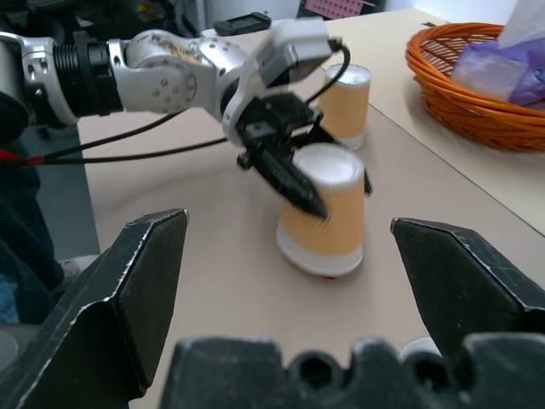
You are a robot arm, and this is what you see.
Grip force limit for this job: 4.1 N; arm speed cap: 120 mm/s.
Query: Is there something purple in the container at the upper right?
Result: Yes, there is something purple in it.
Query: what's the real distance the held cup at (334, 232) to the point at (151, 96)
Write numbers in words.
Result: Eight inches.
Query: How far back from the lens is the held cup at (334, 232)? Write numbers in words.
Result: Ten inches.
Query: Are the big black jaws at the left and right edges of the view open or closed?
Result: Open, spread wide apart.
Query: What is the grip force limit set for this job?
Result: The grip force limit is 4.1 N.
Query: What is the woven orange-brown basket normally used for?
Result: It is normally used for holding or storing small items.
